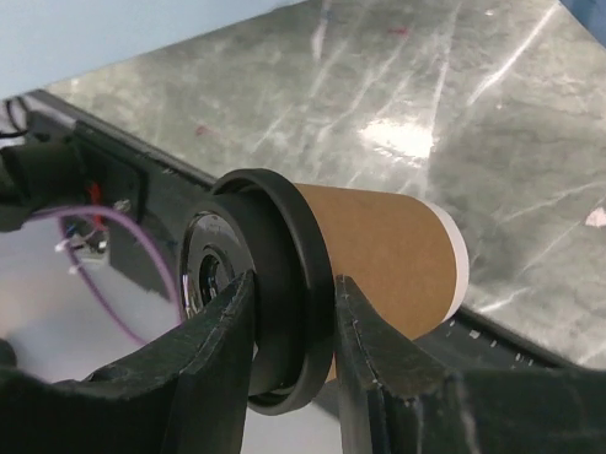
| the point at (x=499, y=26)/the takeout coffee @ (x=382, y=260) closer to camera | takeout coffee @ (x=382, y=260) |
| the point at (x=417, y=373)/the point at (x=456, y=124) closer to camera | point at (x=417, y=373) |
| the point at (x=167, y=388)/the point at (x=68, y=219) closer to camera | point at (x=167, y=388) |
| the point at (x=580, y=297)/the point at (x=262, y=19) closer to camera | point at (x=580, y=297) |
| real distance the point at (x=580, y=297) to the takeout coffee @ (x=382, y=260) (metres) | 0.127 |
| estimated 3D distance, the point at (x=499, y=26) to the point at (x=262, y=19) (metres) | 0.150 |
